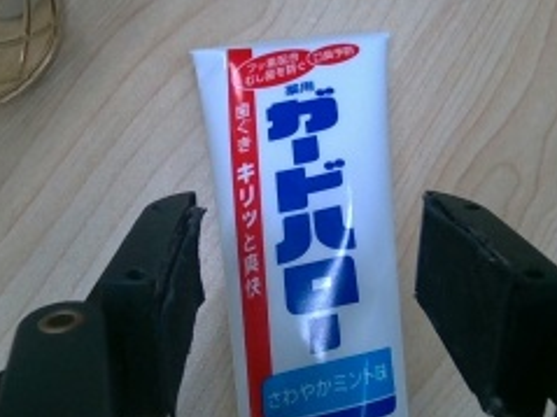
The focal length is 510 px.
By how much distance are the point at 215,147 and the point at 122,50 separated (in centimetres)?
5.4

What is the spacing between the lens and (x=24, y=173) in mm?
158

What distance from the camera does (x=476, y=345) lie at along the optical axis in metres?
0.080

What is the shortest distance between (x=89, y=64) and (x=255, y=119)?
0.215 ft

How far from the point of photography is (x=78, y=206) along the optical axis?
15.6 centimetres

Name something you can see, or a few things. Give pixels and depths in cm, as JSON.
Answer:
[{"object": "white toothpaste tube", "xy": [311, 273], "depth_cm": 12.3}]

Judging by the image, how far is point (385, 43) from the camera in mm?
156

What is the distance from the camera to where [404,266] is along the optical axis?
155 mm

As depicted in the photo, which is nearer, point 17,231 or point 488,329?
point 488,329

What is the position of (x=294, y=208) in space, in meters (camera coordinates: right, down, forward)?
(0.004, 0.000, 0.130)

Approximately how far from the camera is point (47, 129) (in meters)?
0.160

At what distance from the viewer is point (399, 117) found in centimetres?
16.3

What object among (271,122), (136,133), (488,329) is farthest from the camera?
(136,133)

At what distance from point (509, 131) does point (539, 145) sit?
0.033 feet

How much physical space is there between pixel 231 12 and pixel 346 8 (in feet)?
0.126

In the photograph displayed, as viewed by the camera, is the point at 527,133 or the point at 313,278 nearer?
the point at 313,278

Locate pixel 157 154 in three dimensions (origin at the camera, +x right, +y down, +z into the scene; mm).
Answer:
(-39, -17, 160)

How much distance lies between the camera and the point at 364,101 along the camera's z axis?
0.470 ft
